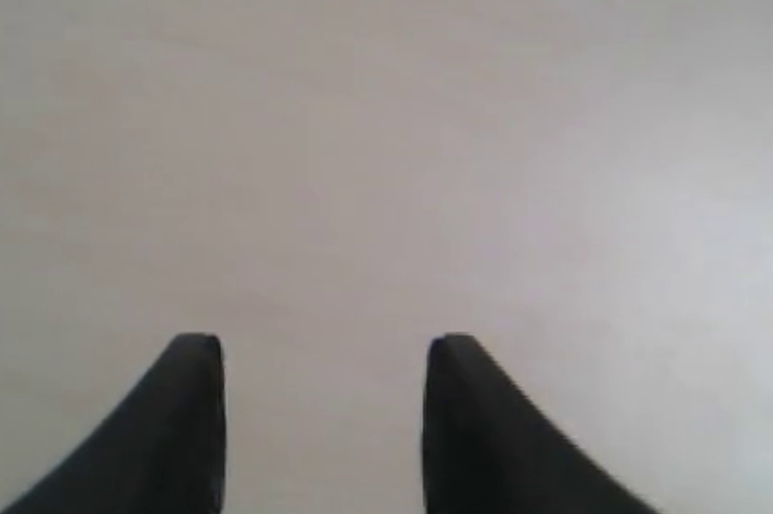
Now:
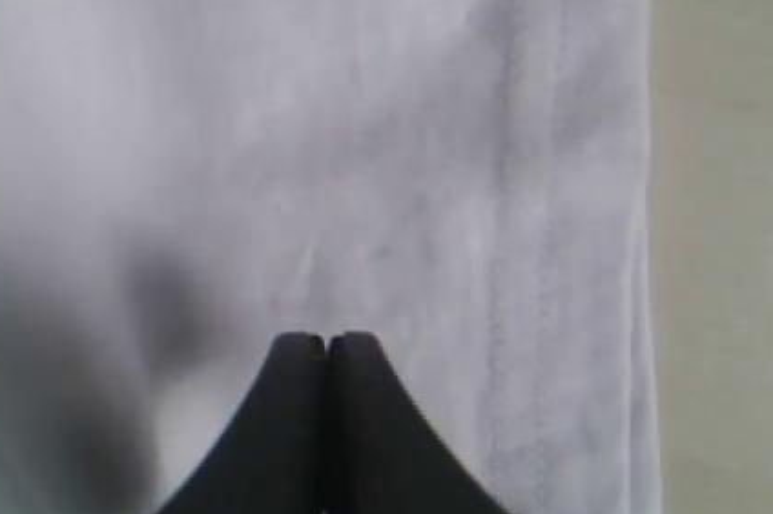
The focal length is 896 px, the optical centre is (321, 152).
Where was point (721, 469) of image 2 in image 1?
[284, 305]
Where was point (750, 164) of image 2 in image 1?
[289, 109]
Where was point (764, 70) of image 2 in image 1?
[293, 48]
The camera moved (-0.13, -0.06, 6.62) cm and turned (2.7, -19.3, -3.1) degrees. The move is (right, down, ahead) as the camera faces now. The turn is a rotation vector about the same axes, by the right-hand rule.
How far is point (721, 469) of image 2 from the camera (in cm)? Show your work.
In image 1: (284, 305)
Lens distortion: small
Without the rotation = (284, 305) rotated by (-2.7, 19.3, 3.1) degrees = (585, 363)
Disparity in x = 585 - 721 = -136 px
Pixels from centre = 585 - 321 = 264 px
Depth = (focal length * move right - pixels from centre * move ahead) / disparity = (896 * (-0.13) - 264 * 6.62) / (-136) = (-116.48 - 1747.68) / (-136) = -1864.16 / (-136) = 13.7 cm
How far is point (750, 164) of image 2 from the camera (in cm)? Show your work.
In image 1: (289, 109)
Lens distortion: small
Without the rotation = (289, 109) rotated by (-2.7, 19.3, 3.1) degrees = (600, 157)
Disparity in x = 600 - 750 = -150 px
Pixels from centre = 600 - 321 = 279 px
Depth = (focal length * move right - pixels from centre * move ahead) / disparity = (896 * (-0.13) - 279 * 6.62) / (-150) = (-116.48 - 1846.98) / (-150) = -1963.46 / (-150) = 13.1 cm
